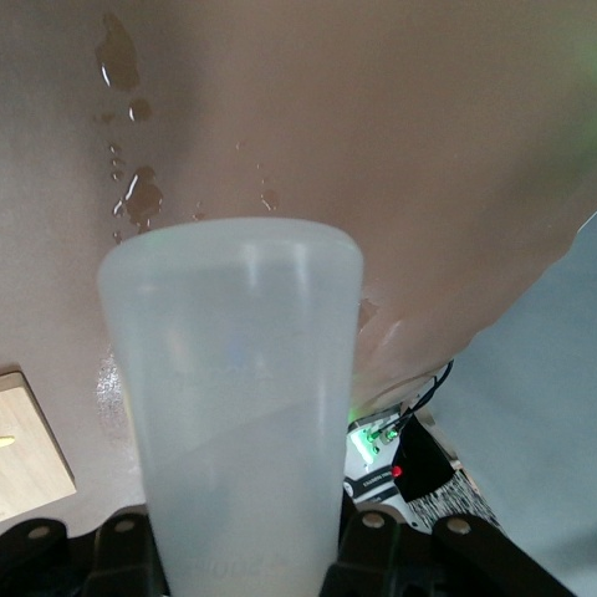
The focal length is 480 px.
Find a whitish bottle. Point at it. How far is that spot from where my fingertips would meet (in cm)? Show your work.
Where the fingertips would meet: pixel (264, 475), depth ≈ 16.4 cm
Whitish bottle: pixel (230, 411), depth ≈ 11.4 cm
Ahead = object depth - fingertip depth = 11.4 - 16.4 = -5.0 cm
Right of the fingertips ≈ -0.5 cm
Down from the fingertips ≈ -3.4 cm
Distance = √(ahead² + right² + down²) = √((-5.0)² + (-0.5)² + (-3.4)²) = 6.1 cm
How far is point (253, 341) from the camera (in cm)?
11.3
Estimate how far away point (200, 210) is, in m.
0.357
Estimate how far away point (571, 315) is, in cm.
147.2
